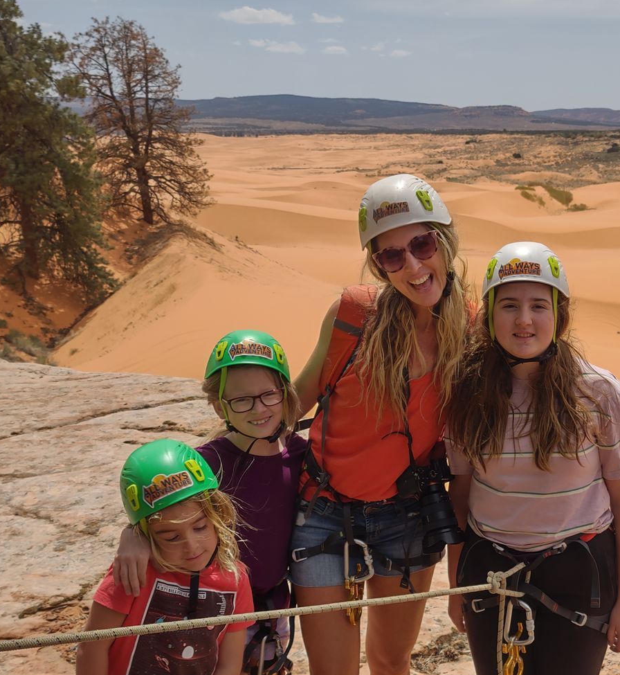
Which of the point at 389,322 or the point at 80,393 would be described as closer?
the point at 389,322

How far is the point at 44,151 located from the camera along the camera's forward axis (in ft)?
47.4

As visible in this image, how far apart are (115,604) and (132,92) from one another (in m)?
16.8

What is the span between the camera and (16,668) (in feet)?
10.2

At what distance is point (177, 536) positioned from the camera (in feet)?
6.20

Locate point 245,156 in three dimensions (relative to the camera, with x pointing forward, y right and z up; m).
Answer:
(71.58, -6.06, 17.00)

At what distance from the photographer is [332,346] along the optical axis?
2365mm

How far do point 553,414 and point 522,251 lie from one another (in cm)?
47

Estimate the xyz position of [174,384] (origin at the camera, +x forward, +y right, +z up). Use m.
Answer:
(6.30, -1.14, -0.40)

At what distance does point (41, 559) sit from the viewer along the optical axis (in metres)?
3.76

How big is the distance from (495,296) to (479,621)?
0.97 m

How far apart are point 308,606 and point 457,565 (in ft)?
1.73

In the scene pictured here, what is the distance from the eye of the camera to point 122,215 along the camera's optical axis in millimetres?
18356

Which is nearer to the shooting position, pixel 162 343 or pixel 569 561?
pixel 569 561

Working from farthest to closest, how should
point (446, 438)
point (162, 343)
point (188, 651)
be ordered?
1. point (162, 343)
2. point (446, 438)
3. point (188, 651)

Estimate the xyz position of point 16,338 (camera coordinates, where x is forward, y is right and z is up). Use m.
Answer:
(13.42, -5.21, -0.02)

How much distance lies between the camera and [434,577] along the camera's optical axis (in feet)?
13.7

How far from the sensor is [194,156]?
18.5m

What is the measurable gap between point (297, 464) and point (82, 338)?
11.9 meters

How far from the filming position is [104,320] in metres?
13.8

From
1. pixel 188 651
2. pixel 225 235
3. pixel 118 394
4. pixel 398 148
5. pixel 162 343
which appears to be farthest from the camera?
pixel 398 148

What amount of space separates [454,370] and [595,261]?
18.7 m
